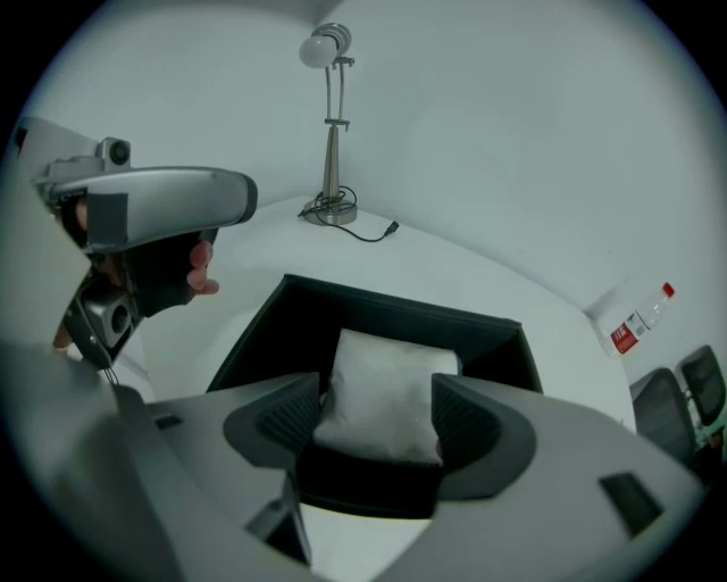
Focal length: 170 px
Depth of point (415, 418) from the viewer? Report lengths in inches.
3.4 in.
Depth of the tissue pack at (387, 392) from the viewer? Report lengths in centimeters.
9.5 cm.
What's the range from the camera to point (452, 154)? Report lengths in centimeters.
32.5 cm.
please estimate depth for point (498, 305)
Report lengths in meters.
0.273 m.
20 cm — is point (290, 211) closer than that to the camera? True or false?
False.
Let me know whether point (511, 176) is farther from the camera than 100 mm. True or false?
True.
